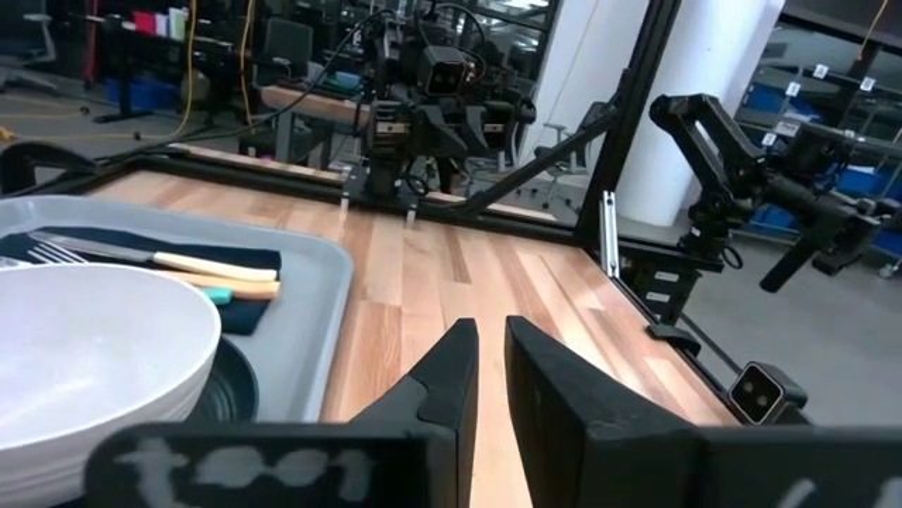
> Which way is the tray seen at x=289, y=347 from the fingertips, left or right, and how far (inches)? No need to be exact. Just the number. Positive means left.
6
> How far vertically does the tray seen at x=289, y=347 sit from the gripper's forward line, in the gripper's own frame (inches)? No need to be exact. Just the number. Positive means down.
6
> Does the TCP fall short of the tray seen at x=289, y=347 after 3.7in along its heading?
Yes.
